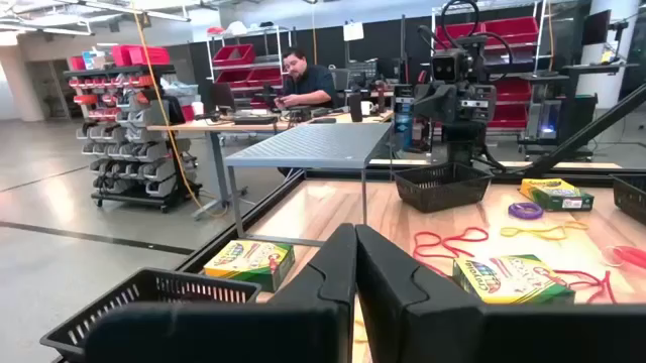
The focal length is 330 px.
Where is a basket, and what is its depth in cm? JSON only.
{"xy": [447, 186], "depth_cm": 57.9}
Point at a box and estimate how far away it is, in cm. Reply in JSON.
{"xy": [252, 261], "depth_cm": 41.6}
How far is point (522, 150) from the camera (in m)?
3.362
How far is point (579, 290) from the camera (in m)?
0.363
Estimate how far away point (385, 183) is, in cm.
75.0
